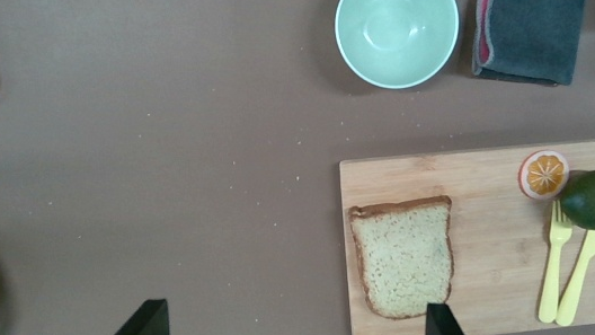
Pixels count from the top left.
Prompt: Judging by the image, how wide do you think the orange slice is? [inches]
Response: 2.2 in

